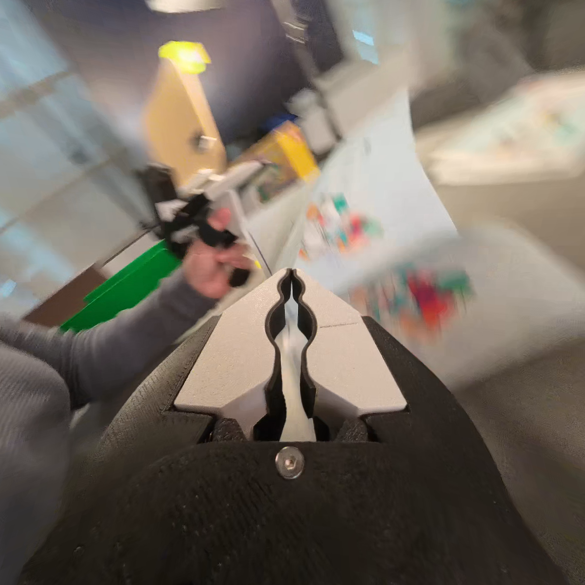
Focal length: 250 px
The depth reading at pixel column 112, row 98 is 4.2 feet.
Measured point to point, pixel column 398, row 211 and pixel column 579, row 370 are 0.5 feet apart.
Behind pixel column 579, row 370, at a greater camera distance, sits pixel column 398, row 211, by 0.3 feet.
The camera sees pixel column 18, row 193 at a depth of 7.2 feet.
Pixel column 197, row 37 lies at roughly 4.5 feet from the camera.
